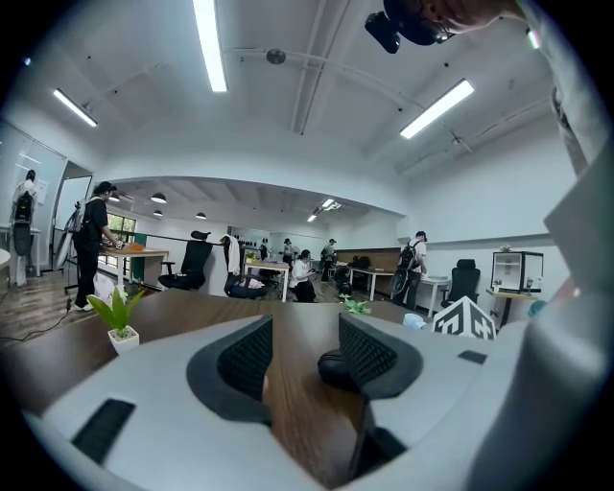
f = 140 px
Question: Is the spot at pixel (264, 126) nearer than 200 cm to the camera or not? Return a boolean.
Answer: false

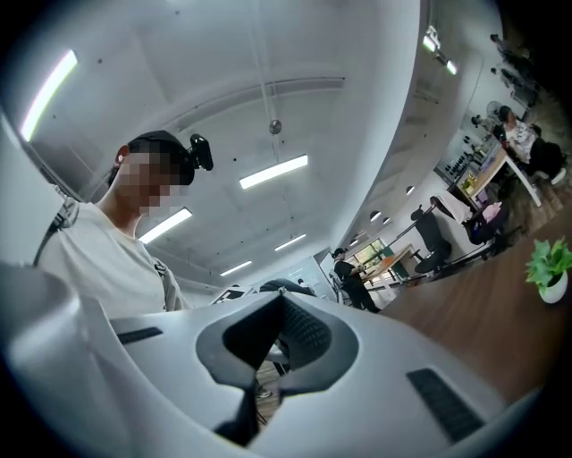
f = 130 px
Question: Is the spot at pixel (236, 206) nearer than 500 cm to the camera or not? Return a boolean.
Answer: true

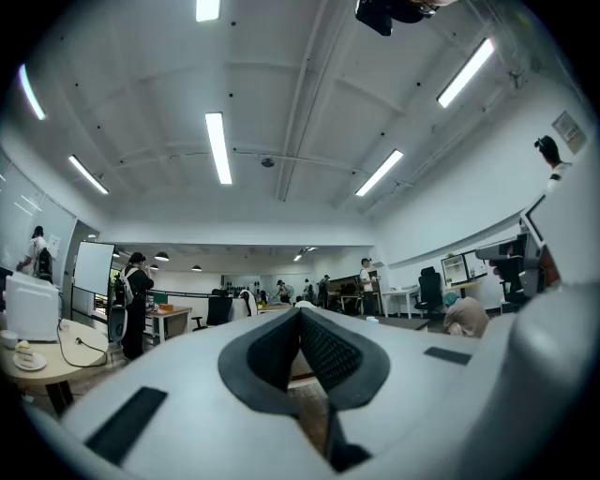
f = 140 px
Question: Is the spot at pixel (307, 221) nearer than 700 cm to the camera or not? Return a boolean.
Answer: true

